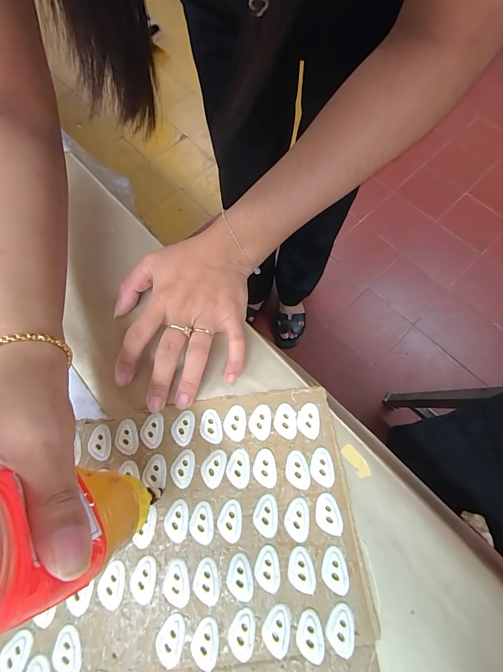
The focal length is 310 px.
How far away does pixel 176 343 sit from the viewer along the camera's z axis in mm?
241

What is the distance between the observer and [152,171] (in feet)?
4.226

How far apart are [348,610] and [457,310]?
110.5 cm

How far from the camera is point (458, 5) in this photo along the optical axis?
17.5cm

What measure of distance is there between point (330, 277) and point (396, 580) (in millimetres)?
997

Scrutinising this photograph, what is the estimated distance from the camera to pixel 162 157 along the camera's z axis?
1.266 metres

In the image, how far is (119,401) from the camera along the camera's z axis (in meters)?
0.254

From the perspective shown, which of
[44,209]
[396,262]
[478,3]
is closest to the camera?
[478,3]

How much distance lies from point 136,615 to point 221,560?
0.205ft

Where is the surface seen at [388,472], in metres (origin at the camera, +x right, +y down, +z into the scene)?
(0.104, 0.103, 0.236)

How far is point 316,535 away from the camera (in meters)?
0.217

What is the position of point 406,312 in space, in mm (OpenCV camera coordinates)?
(525, -79, 1055)

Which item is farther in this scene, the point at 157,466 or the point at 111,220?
the point at 111,220

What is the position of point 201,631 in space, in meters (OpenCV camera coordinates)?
(-0.032, 0.189, 0.199)

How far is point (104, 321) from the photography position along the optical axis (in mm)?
284

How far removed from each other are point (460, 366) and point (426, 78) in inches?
39.47

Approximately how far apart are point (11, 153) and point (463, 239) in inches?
53.99

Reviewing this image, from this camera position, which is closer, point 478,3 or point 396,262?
point 478,3

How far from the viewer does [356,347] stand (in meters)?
1.042

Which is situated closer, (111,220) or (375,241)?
(111,220)

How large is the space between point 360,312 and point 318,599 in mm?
977

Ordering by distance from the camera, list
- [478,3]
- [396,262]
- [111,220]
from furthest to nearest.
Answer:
[396,262]
[111,220]
[478,3]

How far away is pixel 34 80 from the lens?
0.228 meters
